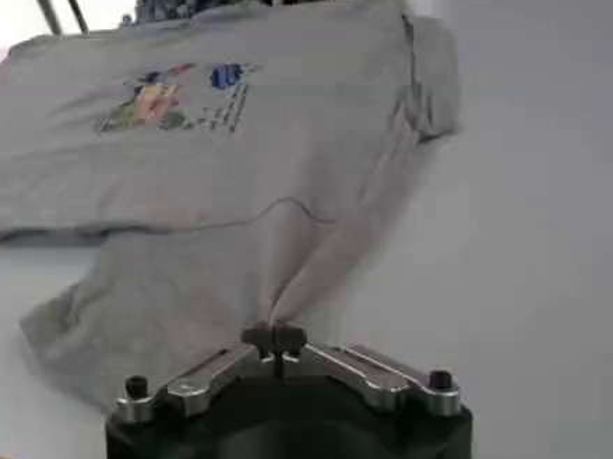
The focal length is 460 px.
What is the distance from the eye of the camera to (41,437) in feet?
0.680

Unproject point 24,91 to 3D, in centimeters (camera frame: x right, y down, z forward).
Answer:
(-34.9, -17.1, 54.1)

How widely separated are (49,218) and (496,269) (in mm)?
307

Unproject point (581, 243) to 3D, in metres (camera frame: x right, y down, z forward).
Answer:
(0.144, 0.008, 0.257)

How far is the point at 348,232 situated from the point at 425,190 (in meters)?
0.060

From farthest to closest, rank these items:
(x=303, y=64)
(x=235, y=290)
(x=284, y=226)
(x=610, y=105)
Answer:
1. (x=303, y=64)
2. (x=610, y=105)
3. (x=284, y=226)
4. (x=235, y=290)

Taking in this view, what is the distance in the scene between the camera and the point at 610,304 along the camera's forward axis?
228 millimetres

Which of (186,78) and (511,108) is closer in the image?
(511,108)

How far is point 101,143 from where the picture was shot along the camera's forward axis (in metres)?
0.412

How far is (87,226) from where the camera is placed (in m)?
0.319

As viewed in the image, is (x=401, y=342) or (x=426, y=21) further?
(x=426, y=21)

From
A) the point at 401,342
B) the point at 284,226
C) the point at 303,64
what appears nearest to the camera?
the point at 401,342

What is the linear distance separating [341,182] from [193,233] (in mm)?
106

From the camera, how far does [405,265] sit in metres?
0.260

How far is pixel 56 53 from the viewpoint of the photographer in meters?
0.626

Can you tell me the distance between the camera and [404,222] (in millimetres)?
286

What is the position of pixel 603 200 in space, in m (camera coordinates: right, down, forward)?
(0.168, -0.016, 0.279)

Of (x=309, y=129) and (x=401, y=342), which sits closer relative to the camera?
(x=401, y=342)

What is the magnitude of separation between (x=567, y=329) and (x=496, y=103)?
206 millimetres

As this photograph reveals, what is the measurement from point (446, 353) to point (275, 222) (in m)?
0.129

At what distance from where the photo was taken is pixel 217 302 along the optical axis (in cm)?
25.3

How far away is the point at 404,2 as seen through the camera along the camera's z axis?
561 millimetres

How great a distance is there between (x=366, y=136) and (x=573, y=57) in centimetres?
19.2
